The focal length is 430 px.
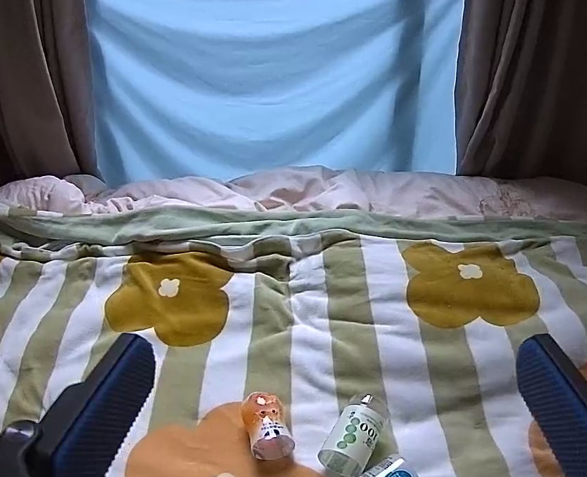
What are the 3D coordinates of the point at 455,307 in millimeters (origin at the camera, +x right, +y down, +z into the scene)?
(271, 119, 687)

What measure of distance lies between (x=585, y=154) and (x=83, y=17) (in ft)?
4.706

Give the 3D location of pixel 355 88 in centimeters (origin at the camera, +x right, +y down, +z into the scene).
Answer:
(17.0, -41.8, 114.8)

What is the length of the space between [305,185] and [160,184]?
14.14 inches

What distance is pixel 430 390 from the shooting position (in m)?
0.601

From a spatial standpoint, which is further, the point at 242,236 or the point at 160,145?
the point at 160,145

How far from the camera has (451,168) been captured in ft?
4.164

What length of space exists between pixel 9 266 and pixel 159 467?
58.1cm

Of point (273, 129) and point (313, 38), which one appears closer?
point (313, 38)

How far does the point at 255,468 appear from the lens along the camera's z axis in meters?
0.524

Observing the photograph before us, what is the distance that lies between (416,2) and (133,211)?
2.888ft

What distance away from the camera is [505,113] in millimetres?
957

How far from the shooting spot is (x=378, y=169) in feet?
4.219

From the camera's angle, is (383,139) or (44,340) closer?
(44,340)

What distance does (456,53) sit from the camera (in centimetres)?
105.9

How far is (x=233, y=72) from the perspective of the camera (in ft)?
3.692

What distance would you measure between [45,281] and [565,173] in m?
1.363

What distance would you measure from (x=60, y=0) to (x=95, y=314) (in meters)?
0.759

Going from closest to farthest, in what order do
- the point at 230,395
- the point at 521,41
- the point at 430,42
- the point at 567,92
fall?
the point at 230,395 → the point at 521,41 → the point at 567,92 → the point at 430,42

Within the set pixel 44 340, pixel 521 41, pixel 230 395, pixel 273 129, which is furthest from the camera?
pixel 273 129

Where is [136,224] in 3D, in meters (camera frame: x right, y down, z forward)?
(-0.338, -0.026, 0.886)

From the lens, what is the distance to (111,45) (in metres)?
1.065

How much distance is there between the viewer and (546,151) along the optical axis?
3.414 feet
